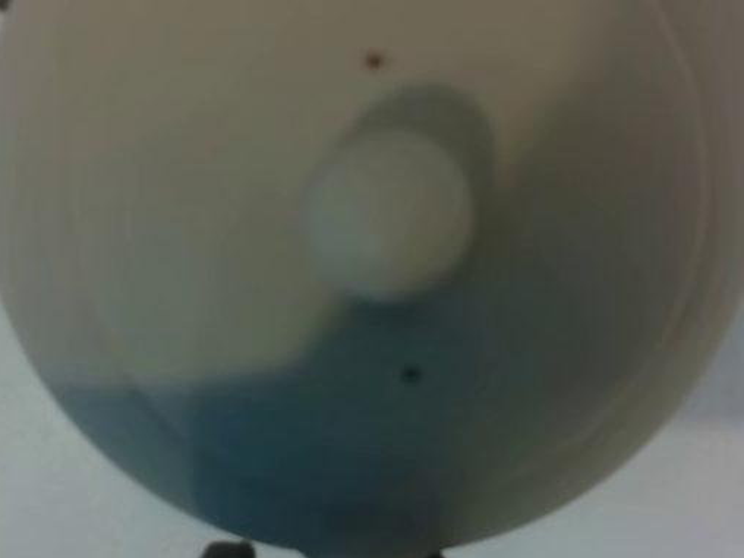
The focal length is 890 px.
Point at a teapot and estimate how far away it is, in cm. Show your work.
Pixel: (246, 220)
Edge pixels: (25, 351), (713, 351)
Size in the image = 713 - 25 = 688 px
Actual size: about 12.0 cm
Depth = focal length * actual size / size in the image = 890 * 12.0 / 688 = 15.5 cm
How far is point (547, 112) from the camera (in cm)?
14.1
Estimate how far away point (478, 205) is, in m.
0.147
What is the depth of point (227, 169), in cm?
14.6
